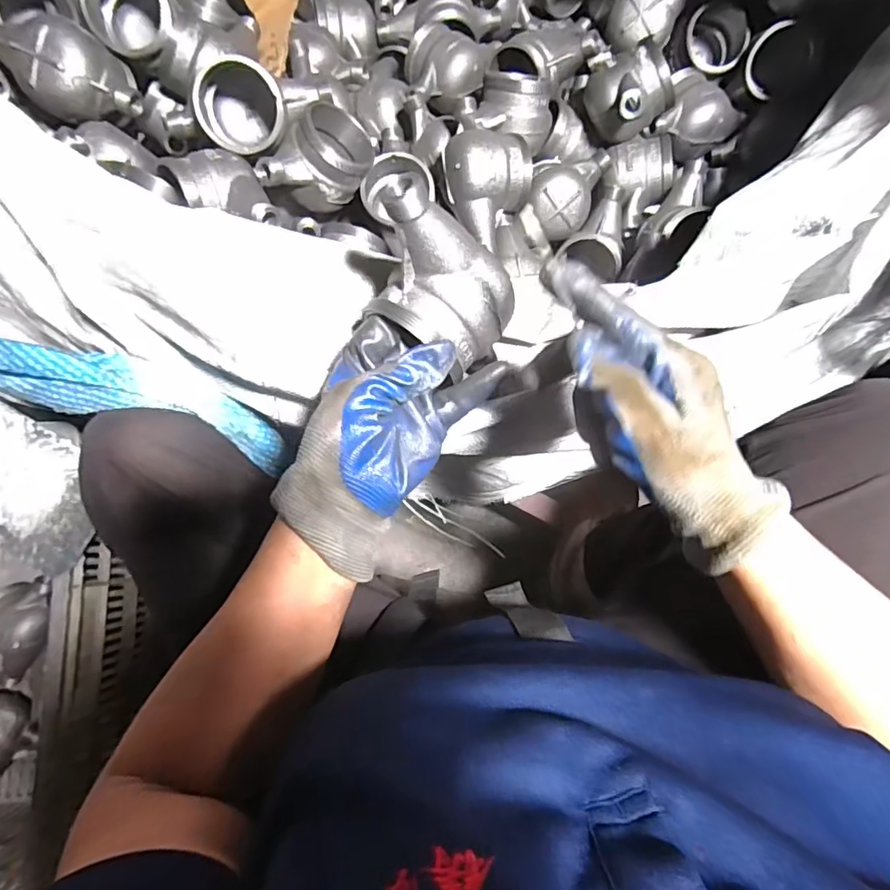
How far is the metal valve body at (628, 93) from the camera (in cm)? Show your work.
Opposite edges: (586, 115), (670, 71)
Actual span ~ 10.4 cm
Span in pixels = sqrt((670 - 586)**2 + (115 - 71)**2) = 95 px
Focal length ~ 530 px
Depth = focal length * actual span / span in pixels = 530 * 10.4 / 95 = 58.0 cm
